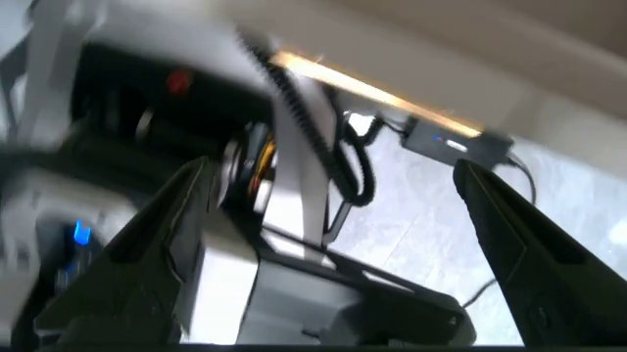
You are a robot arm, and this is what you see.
What's the camera depth reading for the spot at 442,148?
Depth: 64.3 cm.
What's the camera depth reading for the spot at 299,276?
Depth: 27.7 cm.
What's the camera depth reading for the spot at 290,261?
Depth: 27.9 cm.
What's the camera depth reading for the spot at 357,284?
Depth: 28.3 cm.
What's the camera depth reading for the spot at 404,259?
Depth: 92.0 cm.
What's the camera depth reading for the spot at 76,169?
Depth: 28.7 cm.
